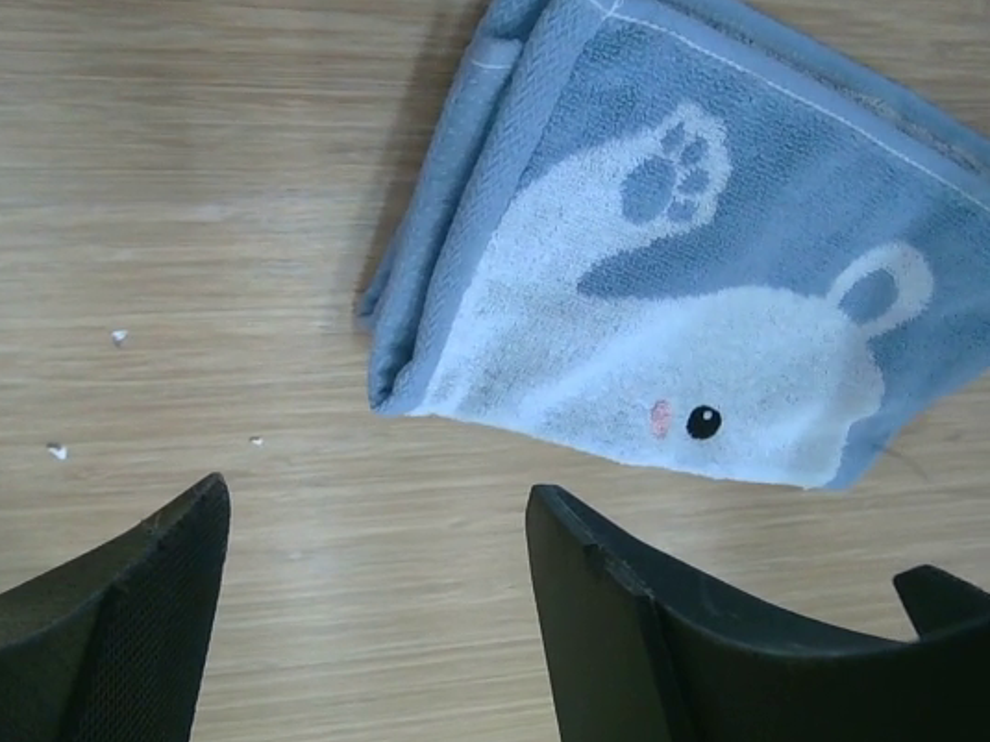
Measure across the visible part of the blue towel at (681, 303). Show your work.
True size ≈ 15.1 cm
Edges: (648, 465), (742, 5)
Size in pixels = √((742 − 648)² + (465 − 5)²) = 470 px
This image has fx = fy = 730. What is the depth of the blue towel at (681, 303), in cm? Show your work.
Depth = focal length × true size / size in pixels = 730 × 15.1 / 470 = 23.5 cm
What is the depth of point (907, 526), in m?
0.365
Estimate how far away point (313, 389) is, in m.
0.249
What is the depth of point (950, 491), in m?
0.353
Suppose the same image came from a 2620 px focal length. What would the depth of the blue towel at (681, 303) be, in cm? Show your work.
Depth = focal length × true size / size in pixels = 2620 × 15.1 / 470 = 84.2 cm
